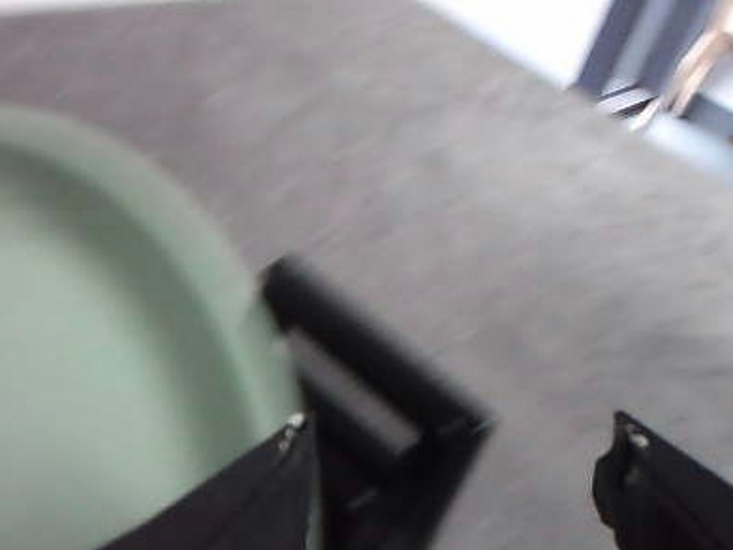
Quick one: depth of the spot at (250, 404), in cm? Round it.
23
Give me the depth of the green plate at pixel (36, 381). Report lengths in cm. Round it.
26
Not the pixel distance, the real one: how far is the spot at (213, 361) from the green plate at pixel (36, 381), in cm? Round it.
6
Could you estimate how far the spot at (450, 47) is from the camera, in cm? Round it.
84
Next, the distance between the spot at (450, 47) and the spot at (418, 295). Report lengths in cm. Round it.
42
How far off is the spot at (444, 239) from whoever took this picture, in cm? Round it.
56
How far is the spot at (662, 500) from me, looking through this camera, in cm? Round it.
10
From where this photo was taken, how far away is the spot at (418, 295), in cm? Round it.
50
